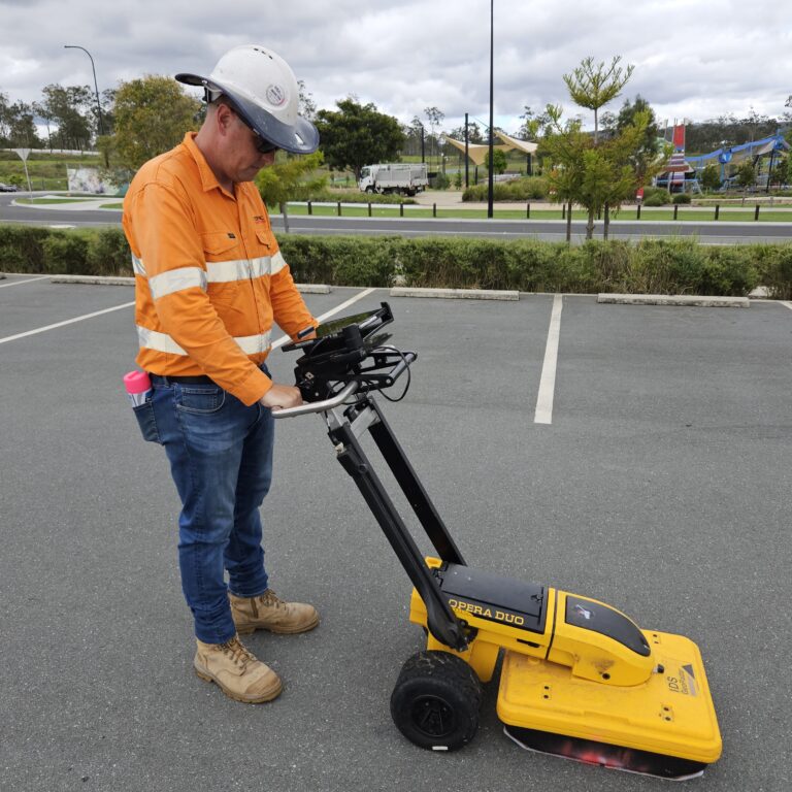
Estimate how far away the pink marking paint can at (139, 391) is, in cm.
209.2
